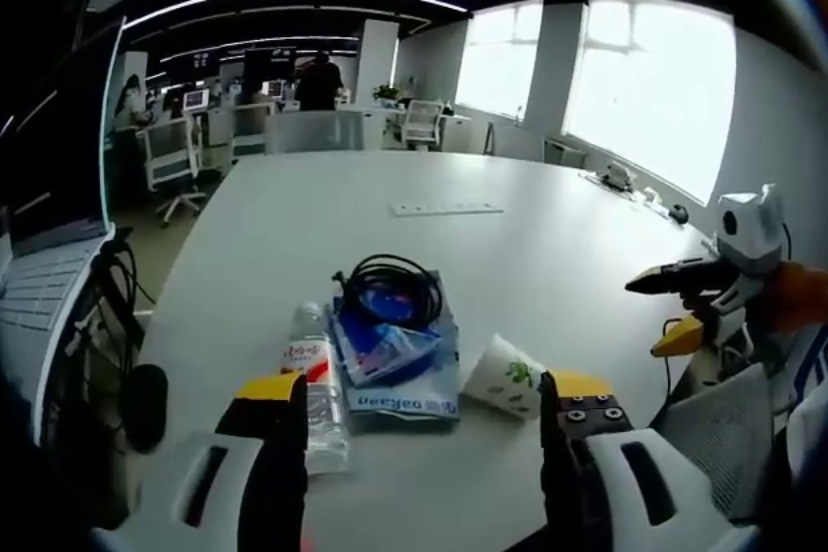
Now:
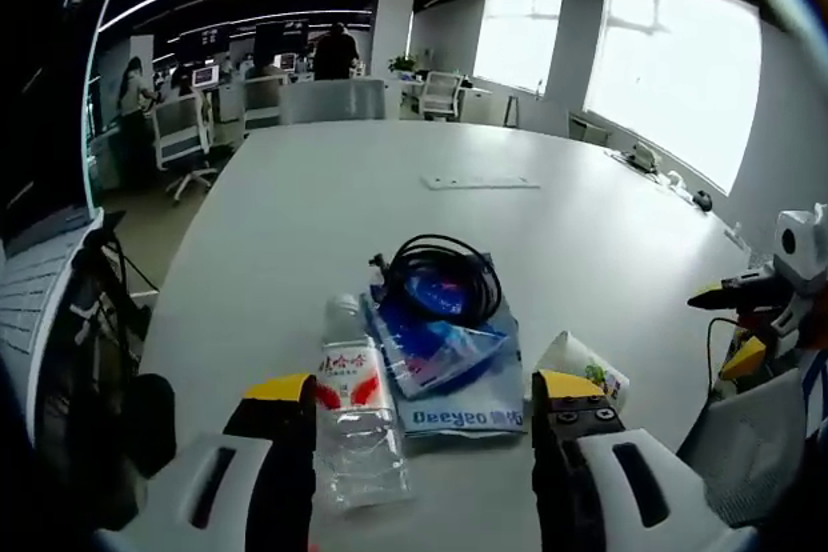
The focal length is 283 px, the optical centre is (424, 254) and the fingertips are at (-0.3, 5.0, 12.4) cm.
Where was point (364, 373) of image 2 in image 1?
[317, 359]
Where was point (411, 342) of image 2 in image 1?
[362, 341]
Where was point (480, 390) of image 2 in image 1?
[421, 383]
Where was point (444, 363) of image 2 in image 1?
[385, 357]
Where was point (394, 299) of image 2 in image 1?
[350, 308]
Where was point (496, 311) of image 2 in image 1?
[437, 318]
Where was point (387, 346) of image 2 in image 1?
[342, 344]
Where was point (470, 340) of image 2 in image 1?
[406, 338]
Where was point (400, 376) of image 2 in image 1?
[352, 369]
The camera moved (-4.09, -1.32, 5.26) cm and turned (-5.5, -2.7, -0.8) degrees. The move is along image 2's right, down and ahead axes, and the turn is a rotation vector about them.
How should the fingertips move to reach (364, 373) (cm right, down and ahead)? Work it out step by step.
Match in image 1: (317, 359)
Lens distortion: too large to triangulate
Depth by eye ≈ 17.1 cm
Right of the camera ≈ -3.9 cm
Down from the camera ≈ 7.8 cm
From the fingertips = (right, down, depth) − fingertips = (-3.9, 7.8, 17.1) − (-0.3, 5.0, 12.4) = (-3.6, 2.8, 4.7) cm
Is that point where the fingertips would close? no
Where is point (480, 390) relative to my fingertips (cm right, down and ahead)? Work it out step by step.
Match in image 1: (421, 383)
Lens distortion: too large to triangulate
Depth by eye ≈ 22.5 cm
Right of the camera ≈ 4.9 cm
Down from the camera ≈ 12.0 cm
From the fingertips = (right, down, depth) − fingertips = (4.9, 12.0, 22.5) − (-0.3, 5.0, 12.4) = (5.2, 7.0, 10.1) cm
Is that point where the fingertips would close? no
